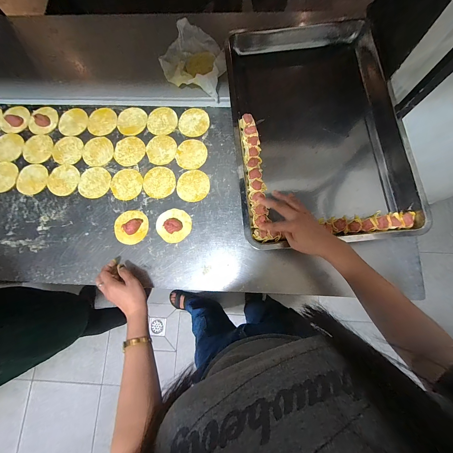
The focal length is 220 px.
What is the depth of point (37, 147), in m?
0.588
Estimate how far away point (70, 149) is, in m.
0.583
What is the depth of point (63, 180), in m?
0.565
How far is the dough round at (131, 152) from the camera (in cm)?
57.8
